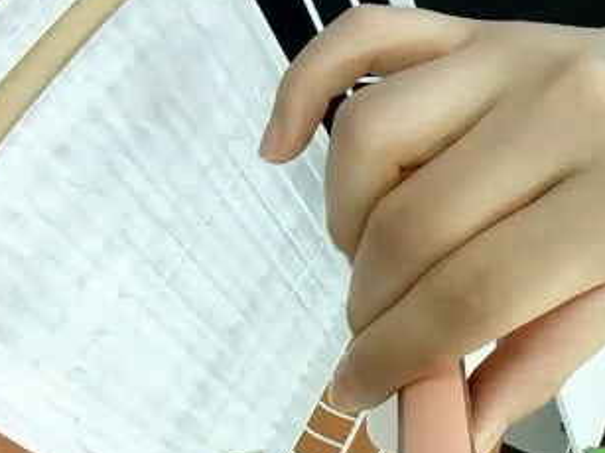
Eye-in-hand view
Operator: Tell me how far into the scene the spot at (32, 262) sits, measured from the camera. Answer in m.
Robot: I'd say 0.392 m.
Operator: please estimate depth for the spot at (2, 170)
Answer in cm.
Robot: It's roughly 36.8 cm from the lens.
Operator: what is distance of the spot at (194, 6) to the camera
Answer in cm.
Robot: Approximately 45.4 cm.
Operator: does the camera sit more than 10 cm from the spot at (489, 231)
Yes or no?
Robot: Yes.
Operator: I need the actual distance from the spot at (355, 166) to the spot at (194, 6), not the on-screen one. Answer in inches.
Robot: Close to 12.6 in.
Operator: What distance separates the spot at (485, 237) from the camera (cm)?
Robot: About 15.7 cm from the camera.
